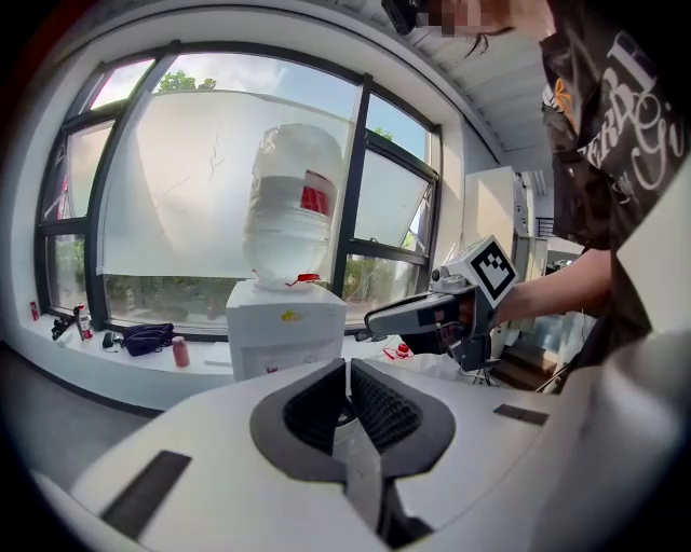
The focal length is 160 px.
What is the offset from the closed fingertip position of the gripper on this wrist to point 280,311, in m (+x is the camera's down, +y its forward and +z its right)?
(0.021, 0.240, -0.164)

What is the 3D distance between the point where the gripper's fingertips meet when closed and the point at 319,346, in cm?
36.2

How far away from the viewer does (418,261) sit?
140.8 centimetres

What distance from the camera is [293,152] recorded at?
0.336 metres

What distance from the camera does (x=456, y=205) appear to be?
121.3 cm

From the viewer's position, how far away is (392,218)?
4.028 ft

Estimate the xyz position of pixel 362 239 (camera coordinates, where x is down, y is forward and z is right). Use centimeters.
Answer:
(-26.6, 111.3, 9.2)

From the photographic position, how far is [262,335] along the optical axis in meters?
0.338

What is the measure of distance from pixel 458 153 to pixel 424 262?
3.626 feet

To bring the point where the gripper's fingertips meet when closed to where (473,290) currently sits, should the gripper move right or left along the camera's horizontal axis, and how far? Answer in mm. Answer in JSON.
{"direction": "right", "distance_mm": 142}

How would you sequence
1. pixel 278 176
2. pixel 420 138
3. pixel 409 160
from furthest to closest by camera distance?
1. pixel 420 138
2. pixel 409 160
3. pixel 278 176

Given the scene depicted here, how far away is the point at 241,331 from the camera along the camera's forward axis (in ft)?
1.026

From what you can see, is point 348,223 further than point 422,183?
No

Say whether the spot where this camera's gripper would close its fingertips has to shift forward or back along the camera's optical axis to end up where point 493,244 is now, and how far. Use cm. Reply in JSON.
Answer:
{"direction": "forward", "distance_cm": 5.0}

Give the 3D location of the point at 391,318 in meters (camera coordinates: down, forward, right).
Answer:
(0.051, 0.199, 0.053)

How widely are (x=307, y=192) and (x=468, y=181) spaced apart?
147.4 centimetres

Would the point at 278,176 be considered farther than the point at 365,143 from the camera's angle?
No

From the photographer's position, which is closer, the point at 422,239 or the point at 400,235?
the point at 400,235

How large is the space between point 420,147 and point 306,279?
5.846ft

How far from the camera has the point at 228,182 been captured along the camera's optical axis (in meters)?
0.733

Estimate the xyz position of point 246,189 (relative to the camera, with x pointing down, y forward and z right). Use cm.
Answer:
(-51.7, 78.8, -59.2)

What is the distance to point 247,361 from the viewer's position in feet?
1.081

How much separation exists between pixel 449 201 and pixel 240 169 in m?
1.633

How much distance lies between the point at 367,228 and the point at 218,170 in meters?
1.026

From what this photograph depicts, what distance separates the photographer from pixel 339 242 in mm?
1009

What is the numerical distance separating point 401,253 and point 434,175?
874mm

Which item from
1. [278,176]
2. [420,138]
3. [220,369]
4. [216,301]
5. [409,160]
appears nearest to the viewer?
[278,176]
